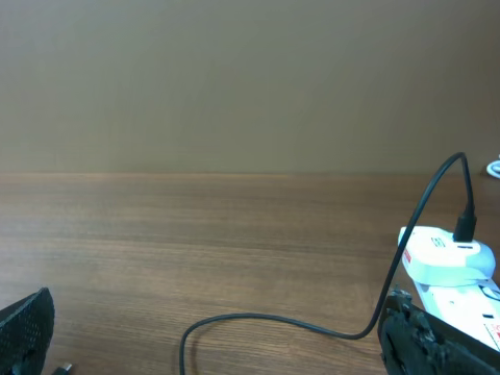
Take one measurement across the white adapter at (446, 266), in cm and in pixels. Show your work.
Physical span: about 4.3 cm
Edges: (440, 286), (455, 242)
Apparent span = sqrt((455 - 440)^2 + (286 - 242)^2) = 46 px
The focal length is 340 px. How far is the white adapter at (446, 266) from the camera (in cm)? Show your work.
Distance from the camera = focal length * physical span / apparent span = 340 * 4.3 / 46 = 31.8 cm
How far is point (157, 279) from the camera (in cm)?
38.8
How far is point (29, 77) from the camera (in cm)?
63.7
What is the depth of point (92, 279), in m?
0.395
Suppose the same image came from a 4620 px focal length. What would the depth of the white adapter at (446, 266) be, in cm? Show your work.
Distance from the camera = focal length * physical span / apparent span = 4620 * 4.3 / 46 = 431.9 cm
